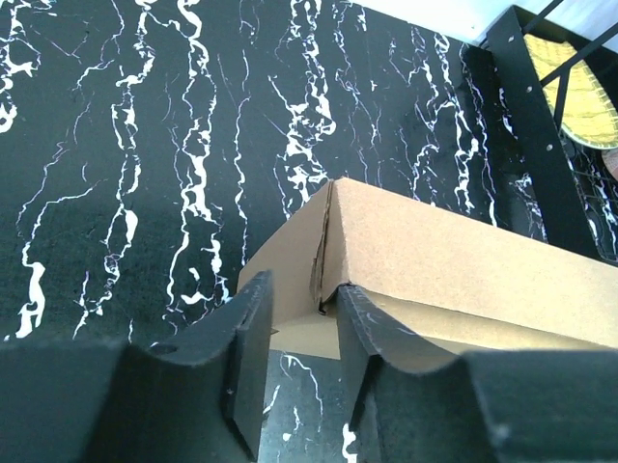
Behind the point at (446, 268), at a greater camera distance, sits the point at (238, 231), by 169 mm.
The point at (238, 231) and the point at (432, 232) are 201 mm apart.
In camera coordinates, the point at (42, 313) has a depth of 260 mm.
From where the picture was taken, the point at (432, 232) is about 173 mm away.
